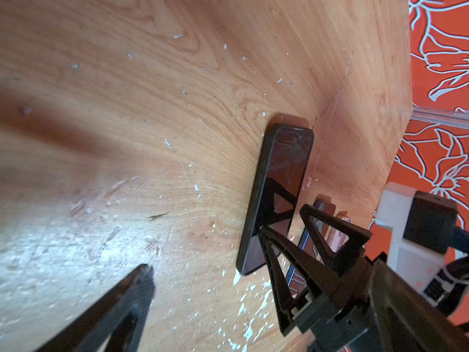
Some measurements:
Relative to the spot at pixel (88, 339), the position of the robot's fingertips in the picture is higher.
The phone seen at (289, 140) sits 0.140 metres from the gripper's fingertips.
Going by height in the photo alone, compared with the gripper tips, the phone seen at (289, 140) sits higher.
